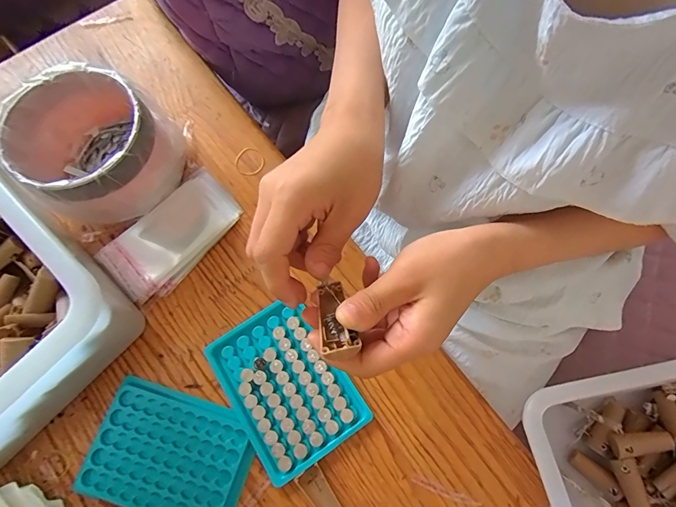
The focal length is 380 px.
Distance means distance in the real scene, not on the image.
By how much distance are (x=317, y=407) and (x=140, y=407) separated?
5.93 inches

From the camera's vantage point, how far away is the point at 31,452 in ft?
1.133

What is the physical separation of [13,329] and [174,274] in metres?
0.117

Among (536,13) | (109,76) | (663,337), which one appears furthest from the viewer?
(663,337)

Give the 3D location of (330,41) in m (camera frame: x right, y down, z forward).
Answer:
(-0.006, -0.244, 0.440)

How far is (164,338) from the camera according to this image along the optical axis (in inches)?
14.40

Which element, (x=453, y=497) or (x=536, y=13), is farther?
(x=453, y=497)

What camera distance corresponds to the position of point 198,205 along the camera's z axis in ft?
1.399

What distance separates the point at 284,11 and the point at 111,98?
189 millimetres

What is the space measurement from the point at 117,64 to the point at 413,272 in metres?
0.450

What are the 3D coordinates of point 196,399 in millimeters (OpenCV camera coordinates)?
(-121, 127, 344)

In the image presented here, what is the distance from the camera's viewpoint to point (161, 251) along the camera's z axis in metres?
0.379

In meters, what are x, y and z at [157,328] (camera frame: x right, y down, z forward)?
(-0.164, 0.069, 0.369)

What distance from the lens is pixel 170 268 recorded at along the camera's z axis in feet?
1.228

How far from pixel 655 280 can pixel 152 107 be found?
0.566m

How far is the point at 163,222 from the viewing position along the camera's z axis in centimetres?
40.5

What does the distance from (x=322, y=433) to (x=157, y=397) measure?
0.146m

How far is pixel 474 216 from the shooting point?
243 millimetres

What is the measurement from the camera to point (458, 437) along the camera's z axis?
1.028 feet

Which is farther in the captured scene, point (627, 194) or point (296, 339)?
point (296, 339)

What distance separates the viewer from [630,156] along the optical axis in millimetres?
184

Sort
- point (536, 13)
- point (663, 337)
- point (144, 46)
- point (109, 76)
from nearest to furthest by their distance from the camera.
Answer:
point (536, 13), point (109, 76), point (663, 337), point (144, 46)

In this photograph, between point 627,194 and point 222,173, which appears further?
point 222,173
